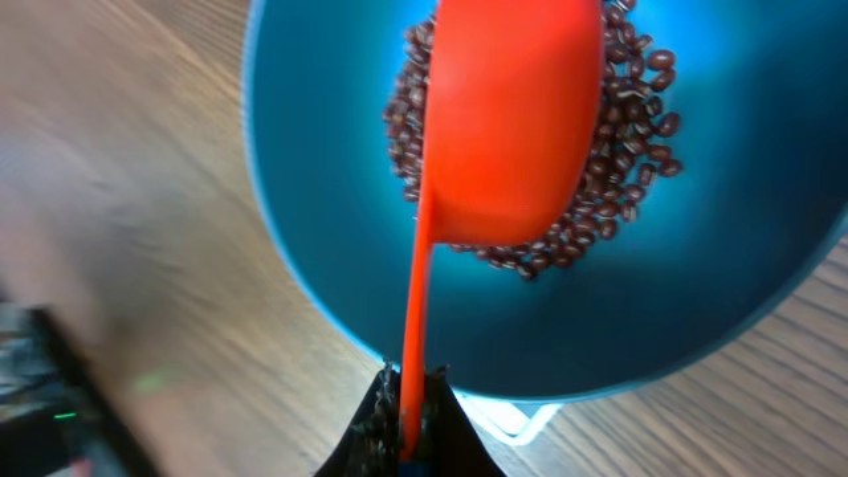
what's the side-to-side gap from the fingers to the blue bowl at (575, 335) 2 inches to the right.
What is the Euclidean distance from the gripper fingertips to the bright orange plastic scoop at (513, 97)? About 3 inches.
